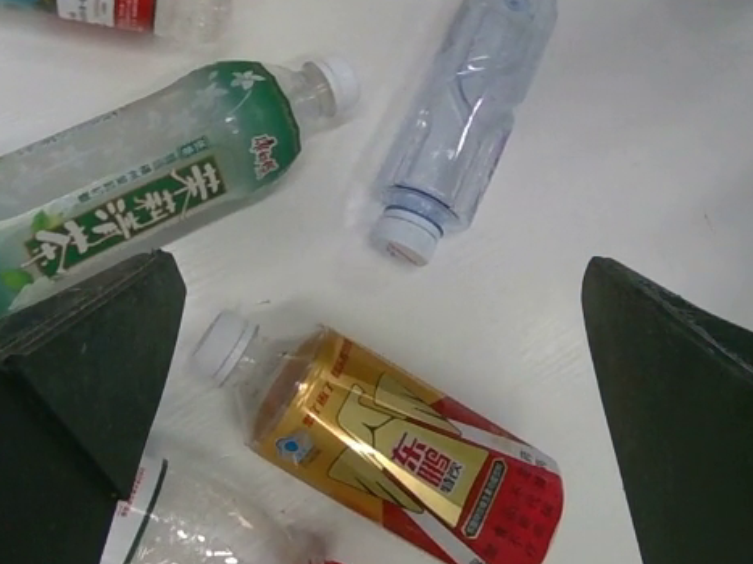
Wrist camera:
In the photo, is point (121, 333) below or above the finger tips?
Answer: In the photo, point (121, 333) is below the finger tips.
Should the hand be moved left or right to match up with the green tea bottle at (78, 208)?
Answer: For the green tea bottle at (78, 208), it's left.
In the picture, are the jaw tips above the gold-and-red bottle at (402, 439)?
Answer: Yes.
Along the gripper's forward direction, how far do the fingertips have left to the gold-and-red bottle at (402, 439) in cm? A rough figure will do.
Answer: The gold-and-red bottle at (402, 439): 3 cm.
